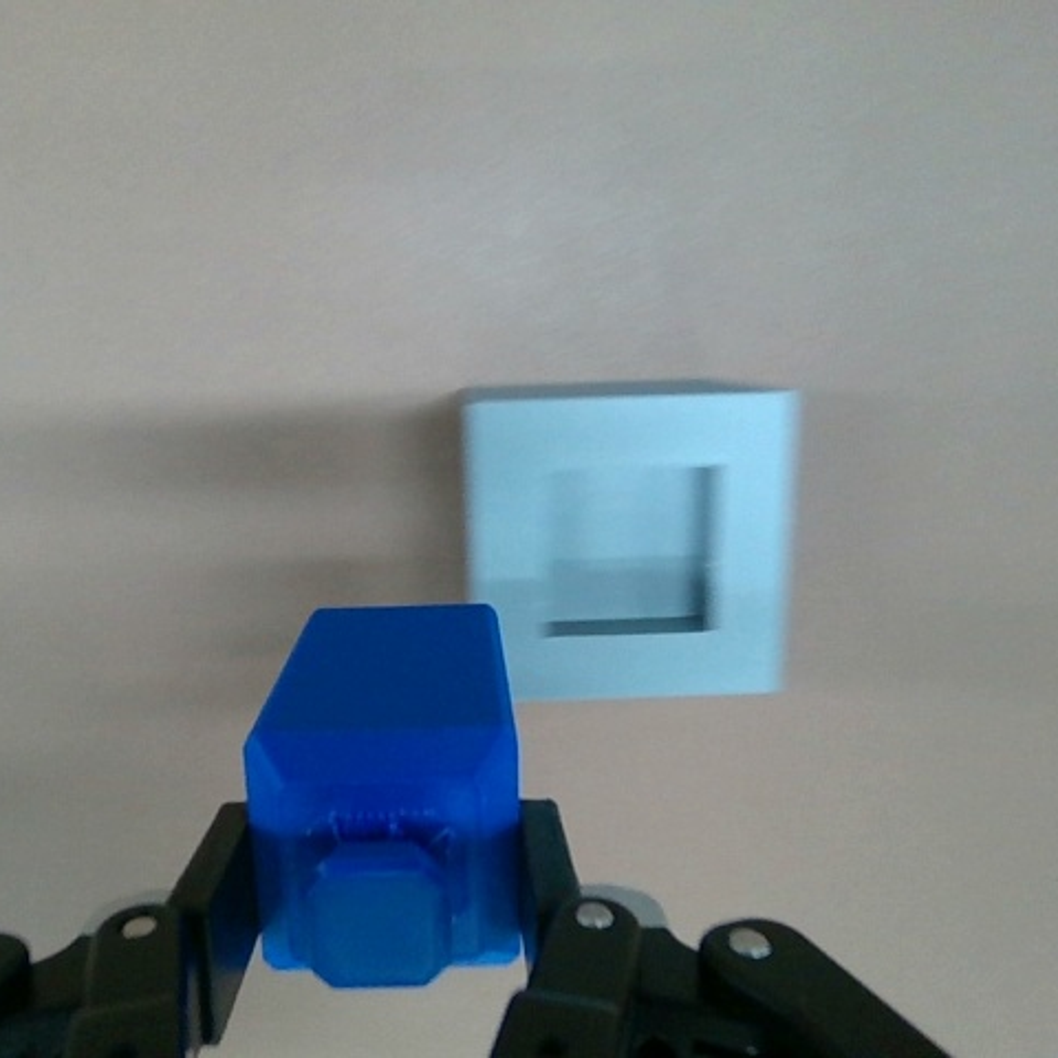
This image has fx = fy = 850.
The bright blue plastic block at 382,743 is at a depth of 14.5 cm.
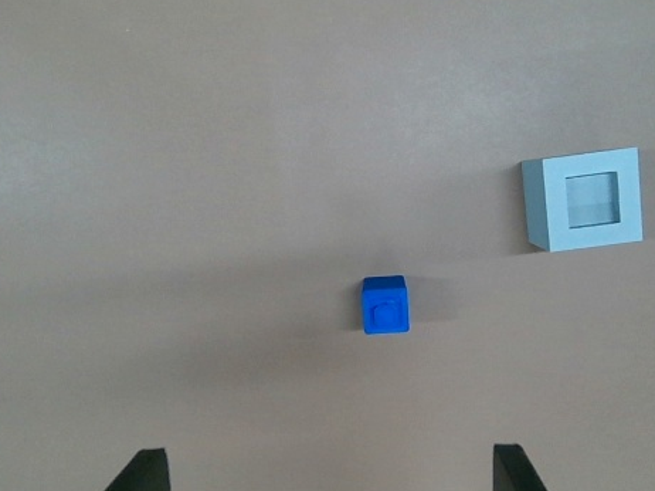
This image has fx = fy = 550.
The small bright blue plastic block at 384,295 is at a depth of 56.0 cm.
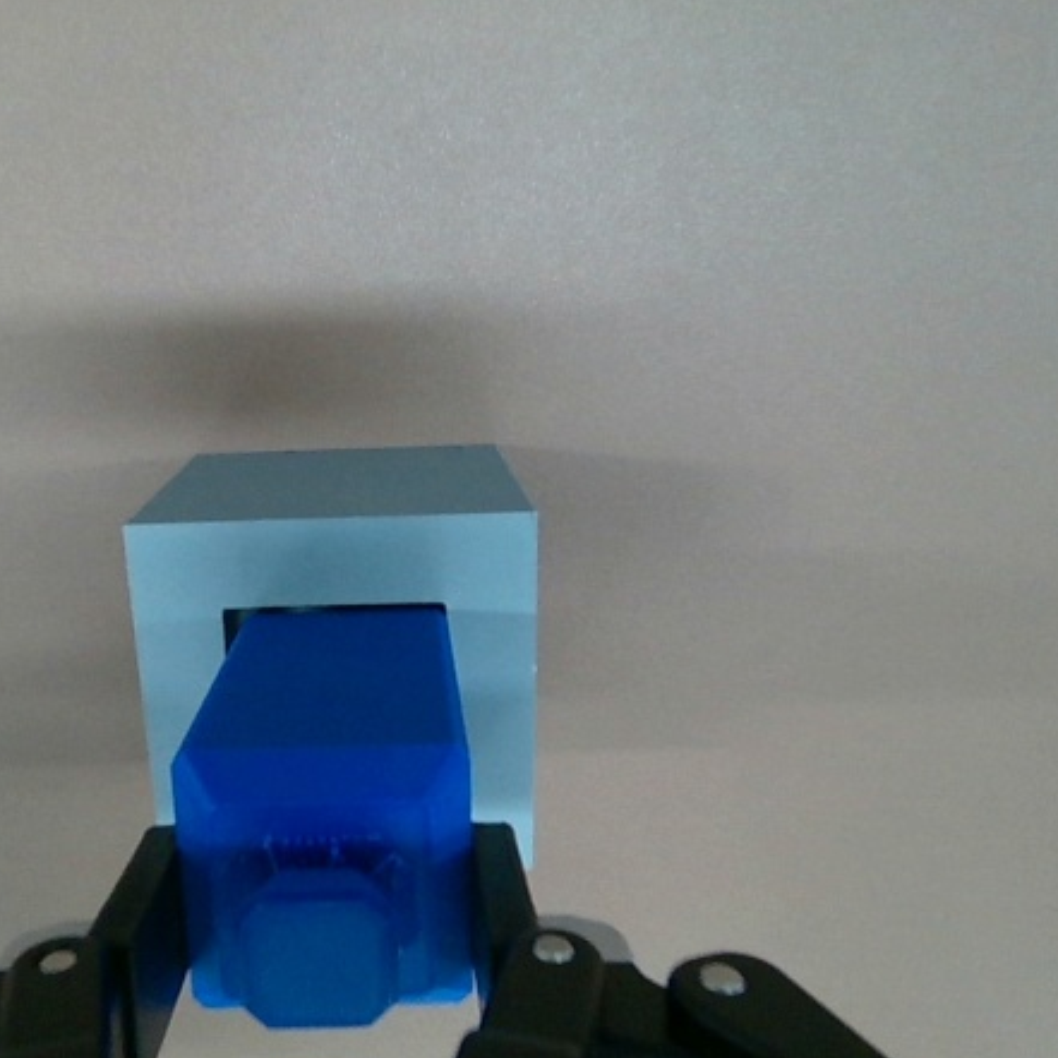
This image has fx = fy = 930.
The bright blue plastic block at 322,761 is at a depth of 14.2 cm.
